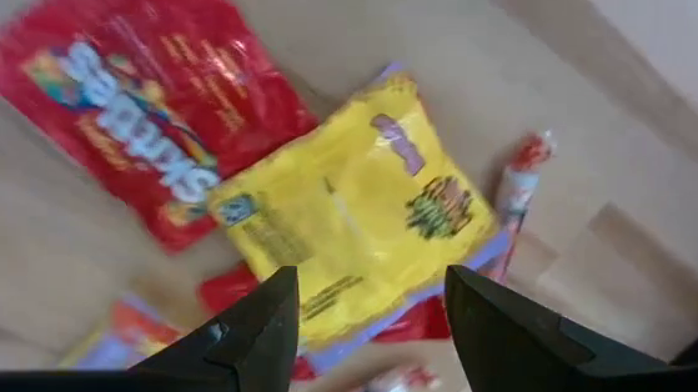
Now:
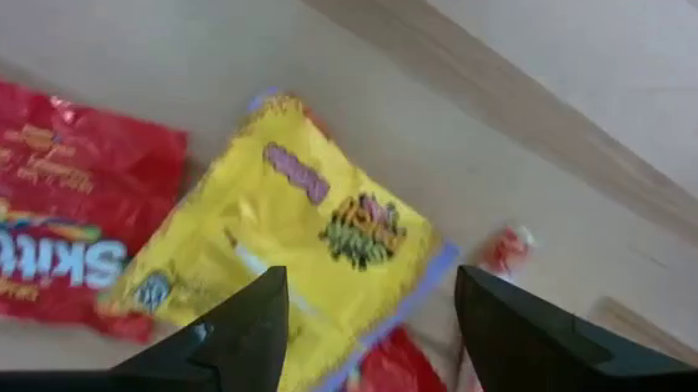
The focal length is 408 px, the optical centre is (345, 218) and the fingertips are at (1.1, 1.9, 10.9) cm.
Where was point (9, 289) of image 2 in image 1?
[105, 149]
